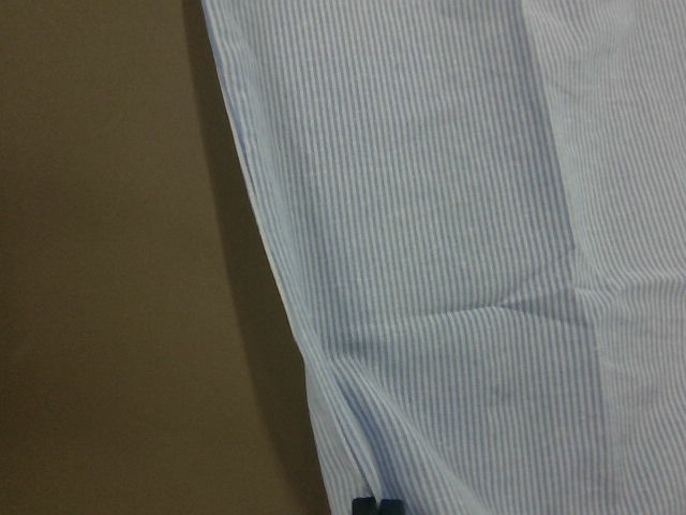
farther from camera (pixel 513,155 vs pixel 292,460) = Pixel 513,155.
front-most of pixel 626,467, pixel 394,443 = Pixel 394,443.
pixel 19,403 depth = 6.6 inches.
pixel 29,215 range from camera = 7.0 inches.
pixel 375,382 z-depth = 7.3 inches.
